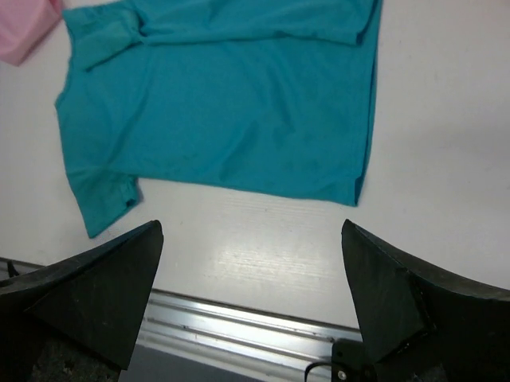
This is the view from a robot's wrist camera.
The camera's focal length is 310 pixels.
Q1. Lateral shift needed to align the end effector with the teal fabric at (240, 95)? (in mm) A rough figure will do.
A1. That's 28 millimetres left.

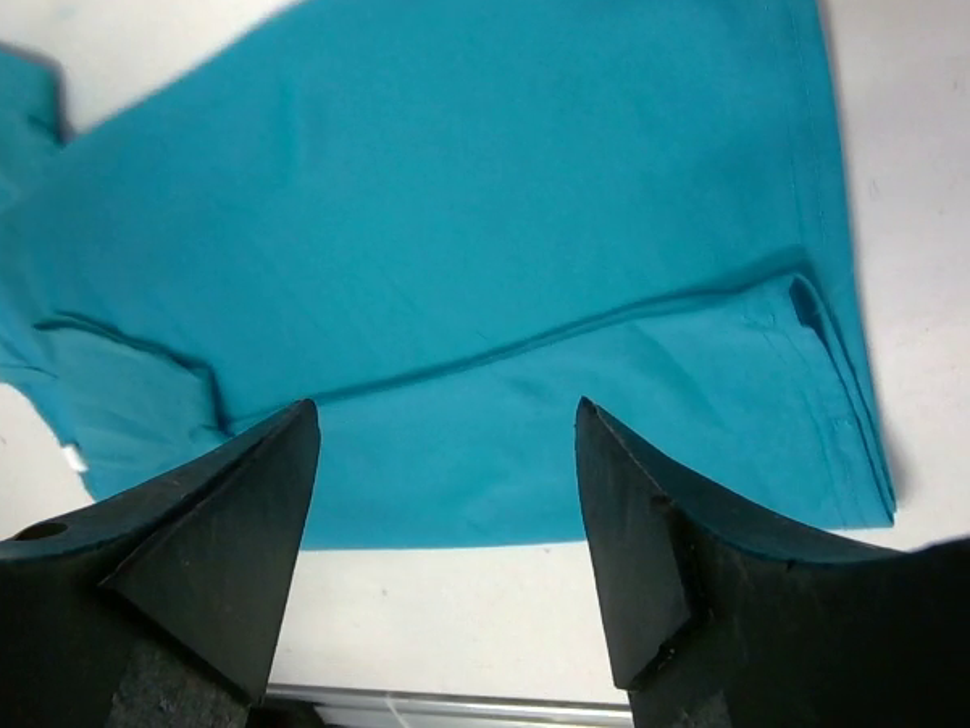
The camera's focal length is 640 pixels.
Q2. Lateral shift needed to align the end effector with the teal fabric at (483, 191)? (in mm) A rough figure will do.
A2. That's 12 millimetres right.

